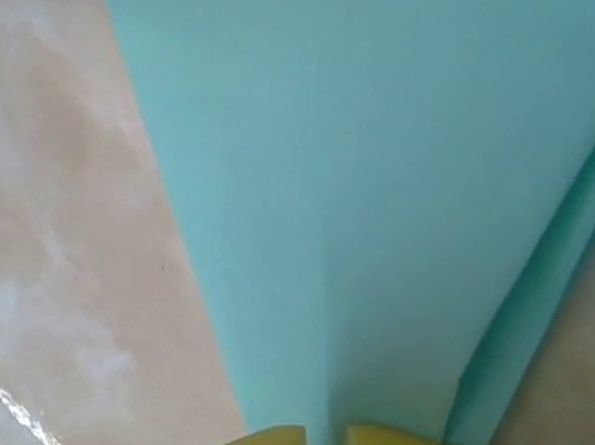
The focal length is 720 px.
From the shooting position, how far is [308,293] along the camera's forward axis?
91mm

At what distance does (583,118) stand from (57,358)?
10.0 cm

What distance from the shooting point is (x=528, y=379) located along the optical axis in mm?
76

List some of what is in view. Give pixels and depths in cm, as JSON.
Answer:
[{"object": "paper", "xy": [476, 17], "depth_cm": 6.9}]

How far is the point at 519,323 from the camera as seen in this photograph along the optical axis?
75mm

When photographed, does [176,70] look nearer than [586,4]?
No

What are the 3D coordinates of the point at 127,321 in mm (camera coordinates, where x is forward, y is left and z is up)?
(115, 27, -15)

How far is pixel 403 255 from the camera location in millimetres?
82

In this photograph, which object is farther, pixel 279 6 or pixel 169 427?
pixel 169 427

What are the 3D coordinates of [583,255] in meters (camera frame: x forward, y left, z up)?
(0.069, -0.028, -0.003)

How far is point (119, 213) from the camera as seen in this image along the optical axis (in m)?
0.110

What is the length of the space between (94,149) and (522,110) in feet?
0.221

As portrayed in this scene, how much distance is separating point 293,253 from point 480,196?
0.088 feet

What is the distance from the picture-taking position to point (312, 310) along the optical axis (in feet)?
0.301

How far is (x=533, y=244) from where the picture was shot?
72 millimetres

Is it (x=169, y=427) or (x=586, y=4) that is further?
(x=169, y=427)

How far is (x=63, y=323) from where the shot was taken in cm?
12.6

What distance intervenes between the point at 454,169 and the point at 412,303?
17 millimetres
